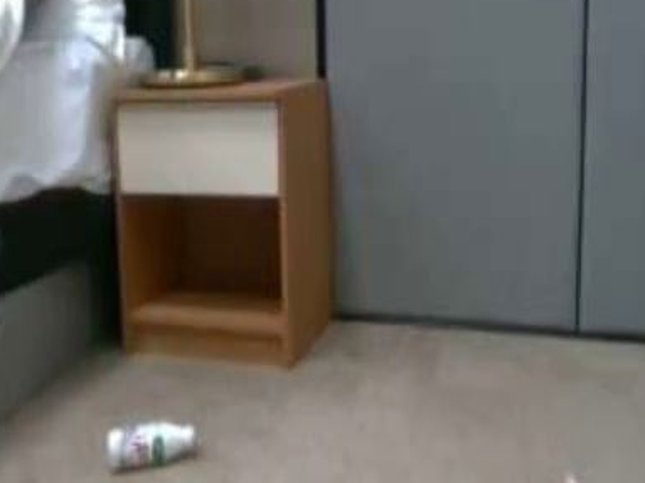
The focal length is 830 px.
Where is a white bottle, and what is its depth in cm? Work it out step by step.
Position in the image: (138, 446)
Endpoints: (106, 450), (196, 439)
Apparent span = √((196 − 106)² + (450 − 439)²) = 91 px
True span ≈ 13.9 cm
Depth = focal length × true span / apparent span = 830 × 13.9 / 91 = 126.8 cm
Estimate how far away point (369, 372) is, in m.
1.605
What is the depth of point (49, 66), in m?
1.493
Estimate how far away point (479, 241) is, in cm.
178.0
